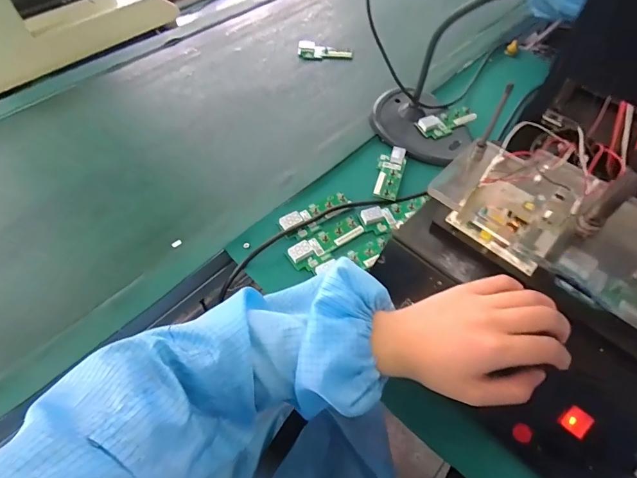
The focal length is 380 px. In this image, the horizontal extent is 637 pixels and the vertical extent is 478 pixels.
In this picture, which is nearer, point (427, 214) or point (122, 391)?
point (122, 391)

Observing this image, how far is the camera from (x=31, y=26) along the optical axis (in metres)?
0.693

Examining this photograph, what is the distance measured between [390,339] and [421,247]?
4.38 inches

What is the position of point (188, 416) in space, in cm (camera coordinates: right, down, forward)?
(-9.5, 13.0, 27.9)

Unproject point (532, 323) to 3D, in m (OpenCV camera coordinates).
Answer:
(0.155, 0.061, 0.272)

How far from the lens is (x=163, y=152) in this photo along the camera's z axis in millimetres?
518

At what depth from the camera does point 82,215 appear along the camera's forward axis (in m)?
0.485

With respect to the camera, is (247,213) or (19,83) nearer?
(247,213)

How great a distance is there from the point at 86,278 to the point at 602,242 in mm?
529

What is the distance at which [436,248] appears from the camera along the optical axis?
36.3 cm

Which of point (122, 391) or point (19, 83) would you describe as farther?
point (19, 83)

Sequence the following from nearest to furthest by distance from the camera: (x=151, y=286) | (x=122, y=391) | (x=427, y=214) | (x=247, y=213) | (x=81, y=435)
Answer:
(x=81, y=435) < (x=122, y=391) < (x=427, y=214) < (x=151, y=286) < (x=247, y=213)

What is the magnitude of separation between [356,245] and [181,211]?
0.739ft

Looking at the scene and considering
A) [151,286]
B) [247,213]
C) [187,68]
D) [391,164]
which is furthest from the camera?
[187,68]

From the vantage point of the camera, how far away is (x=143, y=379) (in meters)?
0.278

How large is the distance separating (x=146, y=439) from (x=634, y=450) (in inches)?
14.01

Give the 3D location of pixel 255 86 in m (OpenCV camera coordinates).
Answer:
(-0.107, -0.262, 0.652)

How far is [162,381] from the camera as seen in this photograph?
0.291 meters

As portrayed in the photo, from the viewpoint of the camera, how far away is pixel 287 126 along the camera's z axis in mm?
576

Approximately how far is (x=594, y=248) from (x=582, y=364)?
10.1cm

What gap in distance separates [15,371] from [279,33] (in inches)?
27.64

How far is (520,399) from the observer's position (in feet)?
0.900

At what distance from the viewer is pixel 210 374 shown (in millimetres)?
291
